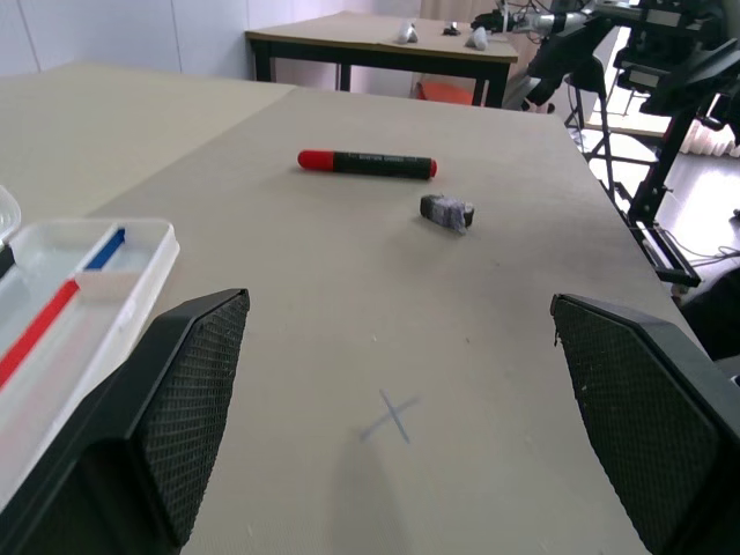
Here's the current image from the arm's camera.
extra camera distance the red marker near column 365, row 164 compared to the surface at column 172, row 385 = 35.3 centimeters
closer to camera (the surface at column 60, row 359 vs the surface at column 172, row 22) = The surface at column 60, row 359
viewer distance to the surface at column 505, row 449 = 17.3 centimeters
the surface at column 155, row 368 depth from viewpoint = 6.5 centimeters
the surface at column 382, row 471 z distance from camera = 16.2 centimeters
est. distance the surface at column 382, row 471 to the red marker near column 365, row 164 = 31.0 centimeters
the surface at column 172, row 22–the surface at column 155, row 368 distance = 119.6 centimeters
